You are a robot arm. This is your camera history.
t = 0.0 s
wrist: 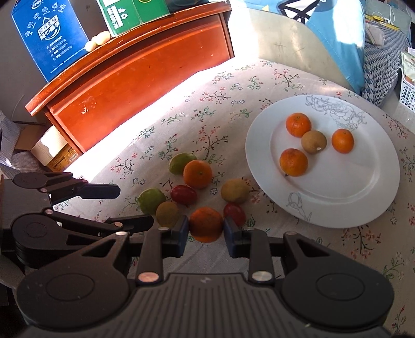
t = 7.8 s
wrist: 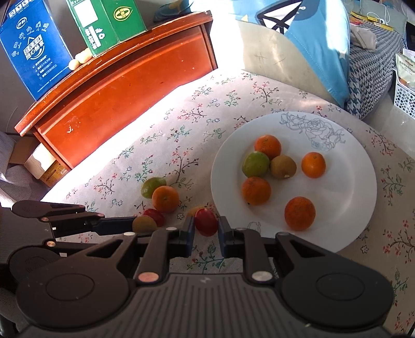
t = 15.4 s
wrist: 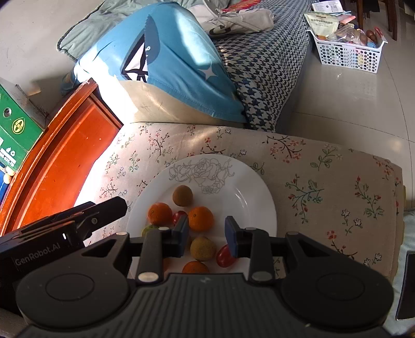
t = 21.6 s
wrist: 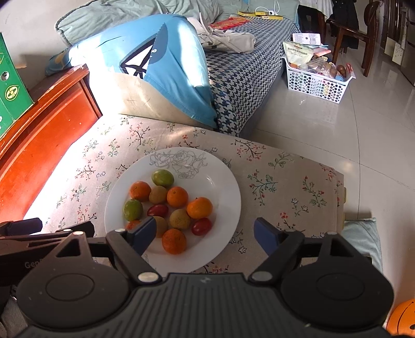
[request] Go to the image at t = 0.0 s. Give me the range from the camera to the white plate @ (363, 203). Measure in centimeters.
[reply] 14.3
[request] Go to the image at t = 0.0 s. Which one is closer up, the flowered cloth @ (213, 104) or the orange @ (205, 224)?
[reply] orange
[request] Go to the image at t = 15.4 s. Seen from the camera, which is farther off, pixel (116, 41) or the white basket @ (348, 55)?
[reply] white basket @ (348, 55)
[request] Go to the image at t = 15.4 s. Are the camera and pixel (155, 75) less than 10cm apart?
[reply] no
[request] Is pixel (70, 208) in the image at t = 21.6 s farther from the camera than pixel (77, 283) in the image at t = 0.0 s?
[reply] yes
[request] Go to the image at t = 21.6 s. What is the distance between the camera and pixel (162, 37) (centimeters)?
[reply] 23.7
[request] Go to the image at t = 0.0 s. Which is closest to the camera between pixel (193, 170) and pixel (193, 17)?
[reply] pixel (193, 170)
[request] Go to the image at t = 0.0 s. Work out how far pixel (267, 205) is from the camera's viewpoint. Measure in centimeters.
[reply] 18.7
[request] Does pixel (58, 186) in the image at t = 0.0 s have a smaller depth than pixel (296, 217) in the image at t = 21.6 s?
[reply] yes
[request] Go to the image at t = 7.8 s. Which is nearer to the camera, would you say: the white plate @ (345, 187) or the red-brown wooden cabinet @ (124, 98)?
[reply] white plate
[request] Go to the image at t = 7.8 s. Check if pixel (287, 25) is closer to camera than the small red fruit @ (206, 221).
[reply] no
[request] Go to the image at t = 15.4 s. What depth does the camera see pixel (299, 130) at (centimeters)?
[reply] 65.8
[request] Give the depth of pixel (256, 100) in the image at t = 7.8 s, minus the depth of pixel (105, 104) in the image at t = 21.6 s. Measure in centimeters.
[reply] -12.0
